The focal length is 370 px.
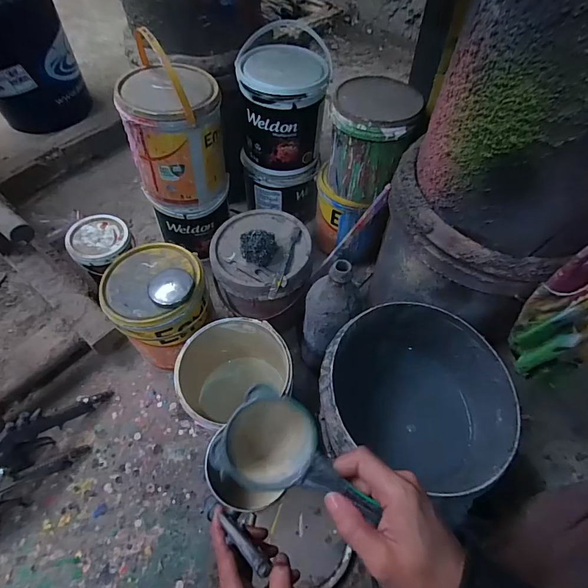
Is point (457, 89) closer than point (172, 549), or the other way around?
point (457, 89)

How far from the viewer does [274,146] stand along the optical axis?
2.552ft

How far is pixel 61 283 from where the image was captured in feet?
2.696

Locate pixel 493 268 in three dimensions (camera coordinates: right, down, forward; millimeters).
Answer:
(256, -33, 481)

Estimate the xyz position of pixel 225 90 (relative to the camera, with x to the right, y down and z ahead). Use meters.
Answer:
(-0.146, -0.433, 0.796)

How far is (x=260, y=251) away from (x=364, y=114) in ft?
0.951

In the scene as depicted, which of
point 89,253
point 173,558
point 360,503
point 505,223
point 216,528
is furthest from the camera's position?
point 89,253

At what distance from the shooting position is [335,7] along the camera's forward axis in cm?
167.9

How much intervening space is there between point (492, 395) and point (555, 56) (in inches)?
16.87

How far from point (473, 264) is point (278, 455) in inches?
13.56

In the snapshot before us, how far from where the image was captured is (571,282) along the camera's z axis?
0.421m

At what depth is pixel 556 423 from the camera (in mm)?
761

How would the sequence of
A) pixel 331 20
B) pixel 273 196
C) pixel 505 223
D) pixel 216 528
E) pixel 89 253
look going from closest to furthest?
pixel 216 528 < pixel 505 223 < pixel 89 253 < pixel 273 196 < pixel 331 20

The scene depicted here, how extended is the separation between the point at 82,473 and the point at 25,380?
20.8cm

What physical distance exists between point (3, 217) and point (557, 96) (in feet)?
2.125

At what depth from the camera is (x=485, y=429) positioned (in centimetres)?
56.7

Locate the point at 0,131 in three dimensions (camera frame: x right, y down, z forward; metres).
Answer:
(-0.955, -0.529, 1.219)

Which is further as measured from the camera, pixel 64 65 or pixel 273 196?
pixel 64 65

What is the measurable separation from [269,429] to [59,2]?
2394mm

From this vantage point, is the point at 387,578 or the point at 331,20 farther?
the point at 331,20

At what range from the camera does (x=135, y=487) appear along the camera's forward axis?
2.198 ft

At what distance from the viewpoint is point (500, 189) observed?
413 mm

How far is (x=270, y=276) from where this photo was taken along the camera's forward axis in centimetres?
65.6
